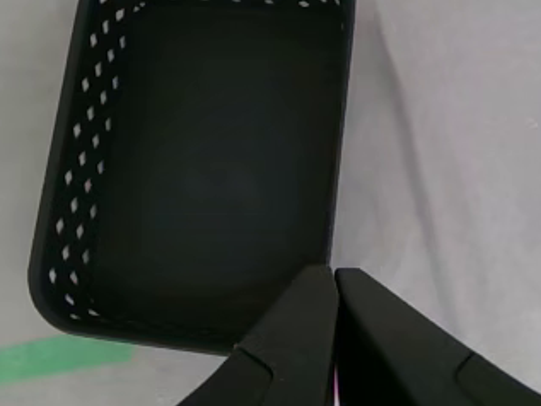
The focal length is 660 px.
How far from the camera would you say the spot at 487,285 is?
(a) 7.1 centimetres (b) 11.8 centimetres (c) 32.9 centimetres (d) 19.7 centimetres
c
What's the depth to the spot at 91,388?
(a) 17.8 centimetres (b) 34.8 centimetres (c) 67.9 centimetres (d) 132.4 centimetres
b
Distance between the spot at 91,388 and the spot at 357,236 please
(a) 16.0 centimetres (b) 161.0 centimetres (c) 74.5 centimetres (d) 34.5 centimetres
a
